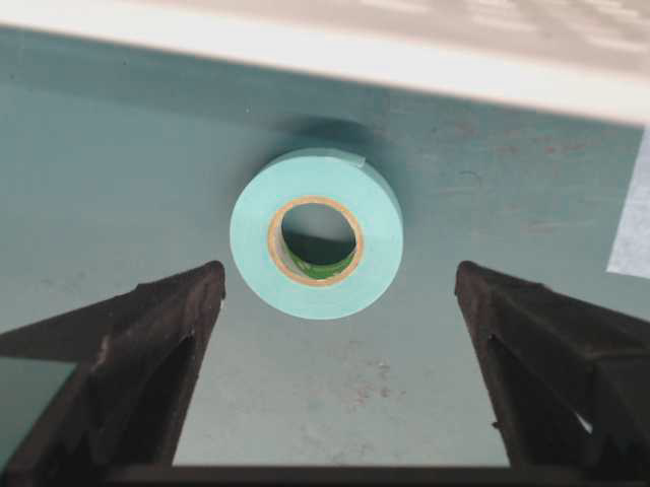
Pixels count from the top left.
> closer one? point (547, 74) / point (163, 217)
point (547, 74)
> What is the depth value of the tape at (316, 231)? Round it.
8 inches
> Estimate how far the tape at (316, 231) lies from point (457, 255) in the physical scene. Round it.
2 inches
